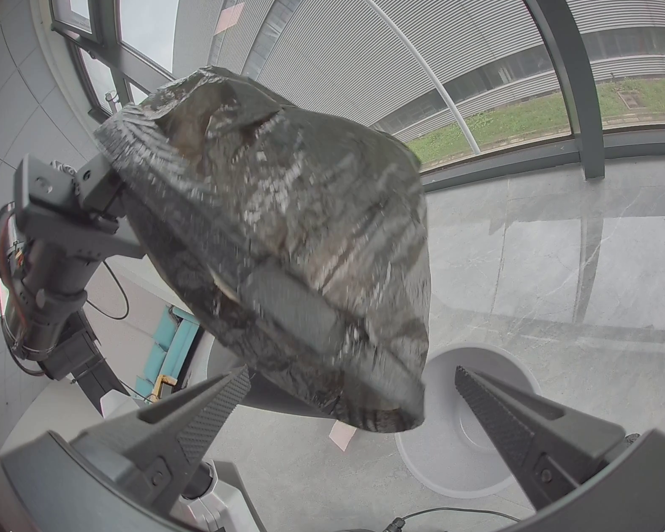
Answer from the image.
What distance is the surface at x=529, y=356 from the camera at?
34.9 cm

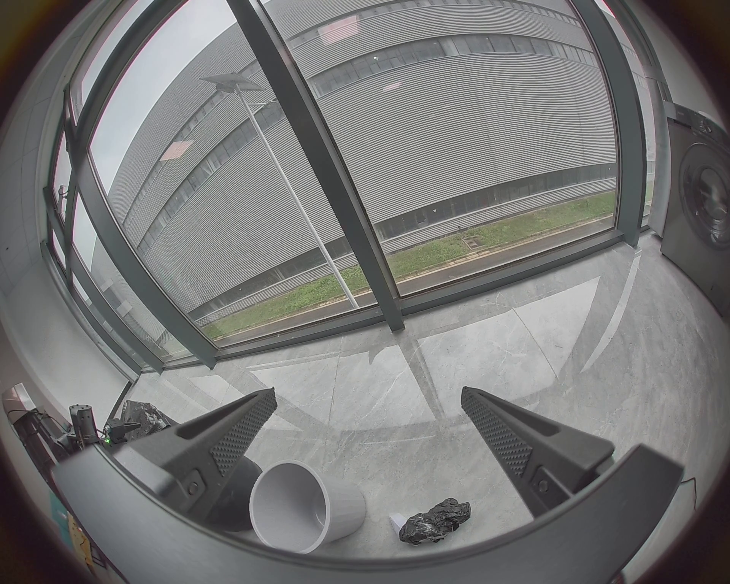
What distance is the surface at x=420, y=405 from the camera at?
57.9 cm

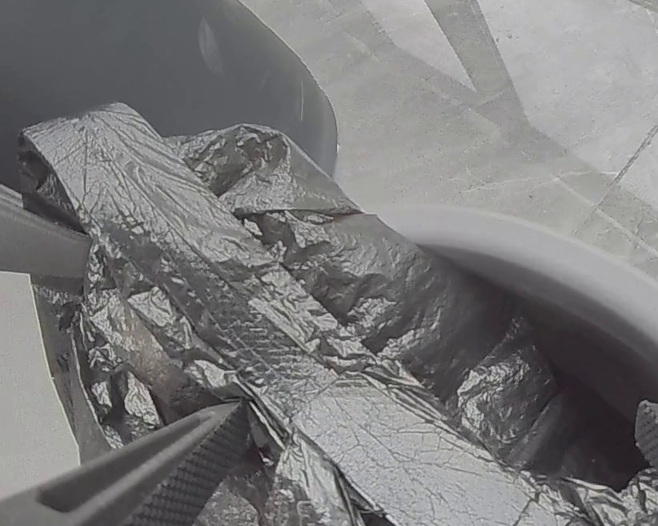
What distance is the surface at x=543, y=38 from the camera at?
33.1 cm

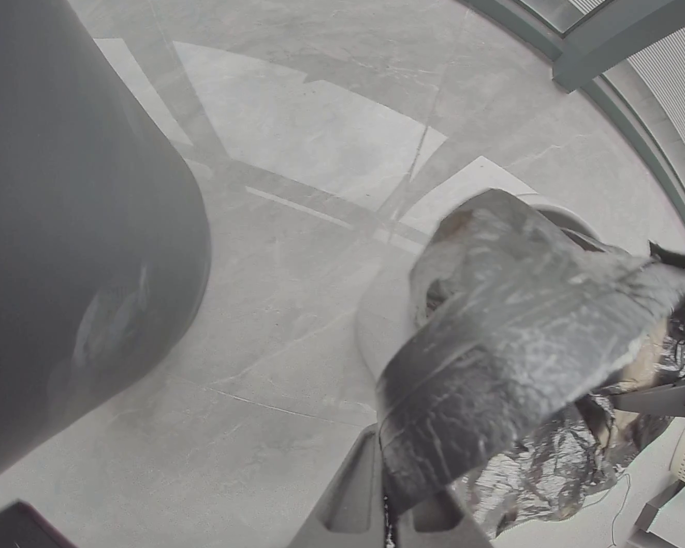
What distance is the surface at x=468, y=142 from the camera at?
40.5 cm

